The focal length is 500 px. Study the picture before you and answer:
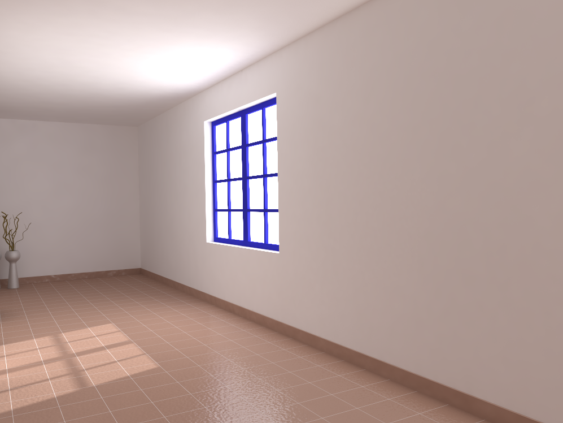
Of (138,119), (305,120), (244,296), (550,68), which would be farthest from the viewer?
(138,119)

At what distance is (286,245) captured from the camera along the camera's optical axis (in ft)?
14.3

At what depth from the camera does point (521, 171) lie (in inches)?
95.8

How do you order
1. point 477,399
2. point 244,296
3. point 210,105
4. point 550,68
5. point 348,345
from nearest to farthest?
point 550,68, point 477,399, point 348,345, point 244,296, point 210,105

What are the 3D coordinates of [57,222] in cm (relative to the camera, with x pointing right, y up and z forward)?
(-353, -17, 788)

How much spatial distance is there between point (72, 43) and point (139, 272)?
5.09 meters

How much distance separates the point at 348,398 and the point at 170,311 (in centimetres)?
299

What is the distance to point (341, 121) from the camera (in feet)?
12.0

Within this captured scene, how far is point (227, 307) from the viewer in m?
5.45

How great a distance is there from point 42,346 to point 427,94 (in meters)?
3.59

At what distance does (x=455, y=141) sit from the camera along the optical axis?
2.77 meters

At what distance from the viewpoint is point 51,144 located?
783 cm

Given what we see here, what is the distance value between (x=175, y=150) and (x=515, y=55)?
16.8 feet

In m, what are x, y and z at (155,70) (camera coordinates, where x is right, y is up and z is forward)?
(-1.26, 1.40, 4.97)

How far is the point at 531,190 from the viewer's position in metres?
2.39

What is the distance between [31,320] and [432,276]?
4172 mm

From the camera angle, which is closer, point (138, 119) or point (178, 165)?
point (178, 165)

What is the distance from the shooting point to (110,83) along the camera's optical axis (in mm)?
5489

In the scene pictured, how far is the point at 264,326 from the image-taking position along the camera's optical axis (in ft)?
15.5

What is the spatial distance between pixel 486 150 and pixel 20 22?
330 centimetres

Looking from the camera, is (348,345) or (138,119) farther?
(138,119)

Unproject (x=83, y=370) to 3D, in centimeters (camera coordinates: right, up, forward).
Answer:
(-141, -112, 356)

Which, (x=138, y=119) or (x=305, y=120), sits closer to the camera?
(x=305, y=120)
